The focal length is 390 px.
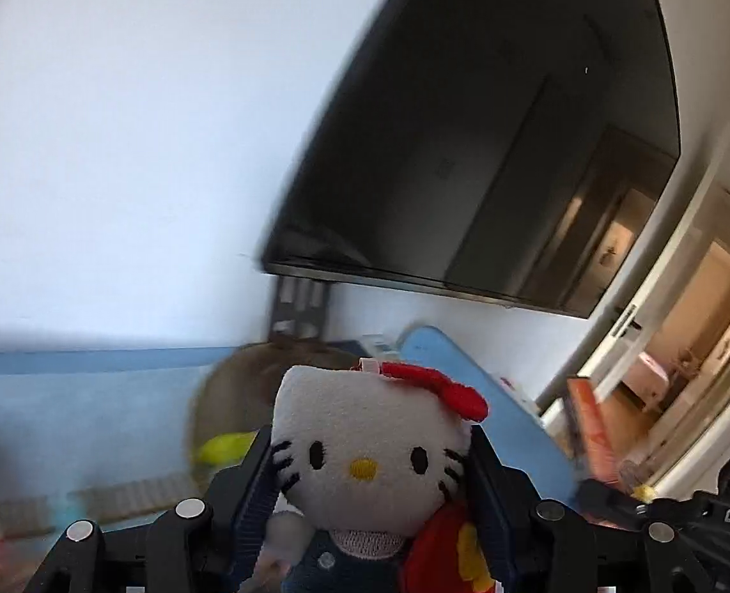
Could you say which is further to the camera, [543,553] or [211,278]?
[211,278]

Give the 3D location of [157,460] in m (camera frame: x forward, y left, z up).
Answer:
(0.257, 0.162, -0.123)

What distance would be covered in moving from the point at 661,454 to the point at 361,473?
141.31 inches

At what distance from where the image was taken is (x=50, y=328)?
27.1 centimetres

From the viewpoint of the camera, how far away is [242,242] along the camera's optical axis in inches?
13.97

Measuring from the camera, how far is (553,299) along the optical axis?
0.656 m

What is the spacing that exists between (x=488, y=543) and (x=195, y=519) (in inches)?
2.57

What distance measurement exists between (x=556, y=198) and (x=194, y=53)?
43.6 centimetres

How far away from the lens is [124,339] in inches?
12.83

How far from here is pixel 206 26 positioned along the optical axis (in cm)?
22.0

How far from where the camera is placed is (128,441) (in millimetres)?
253

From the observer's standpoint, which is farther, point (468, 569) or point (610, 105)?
point (610, 105)

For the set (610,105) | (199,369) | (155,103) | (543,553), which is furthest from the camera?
(610,105)

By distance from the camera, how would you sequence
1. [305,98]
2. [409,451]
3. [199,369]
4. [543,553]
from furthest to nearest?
[199,369], [305,98], [409,451], [543,553]

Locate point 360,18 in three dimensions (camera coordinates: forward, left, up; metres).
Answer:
(0.271, 0.004, 0.235)

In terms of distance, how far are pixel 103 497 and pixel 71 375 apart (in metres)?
0.109

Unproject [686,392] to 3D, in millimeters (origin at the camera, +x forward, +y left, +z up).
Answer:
(2843, -3167, -846)

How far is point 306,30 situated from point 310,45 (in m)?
0.014

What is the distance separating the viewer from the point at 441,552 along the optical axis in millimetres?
79

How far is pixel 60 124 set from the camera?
200mm

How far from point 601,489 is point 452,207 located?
264 millimetres

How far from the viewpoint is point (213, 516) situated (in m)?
0.070

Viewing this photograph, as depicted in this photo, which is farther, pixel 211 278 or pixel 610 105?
pixel 610 105
